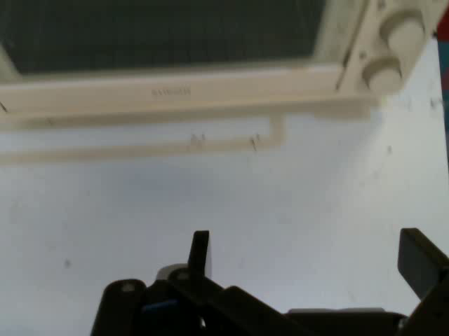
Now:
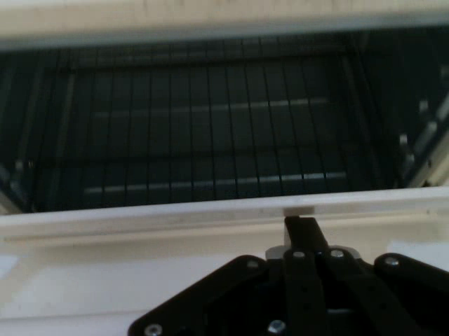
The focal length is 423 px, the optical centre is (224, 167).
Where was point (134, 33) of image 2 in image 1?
out of view
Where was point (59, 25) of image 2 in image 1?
out of view
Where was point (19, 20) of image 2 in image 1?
out of view
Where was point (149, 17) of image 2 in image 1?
out of view
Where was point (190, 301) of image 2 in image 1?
on the gripper
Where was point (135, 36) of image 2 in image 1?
out of view
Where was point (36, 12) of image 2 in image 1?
out of view
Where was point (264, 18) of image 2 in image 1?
out of view
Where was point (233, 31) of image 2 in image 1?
out of view
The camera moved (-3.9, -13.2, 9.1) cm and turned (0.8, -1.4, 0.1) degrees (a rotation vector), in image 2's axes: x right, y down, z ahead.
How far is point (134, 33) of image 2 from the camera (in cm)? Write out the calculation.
In image 1: out of view, so can't triangulate
Estimated depth ≈ 20.9 cm
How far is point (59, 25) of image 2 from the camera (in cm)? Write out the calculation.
In image 1: out of view, so can't triangulate
Estimated depth ≈ 20.4 cm
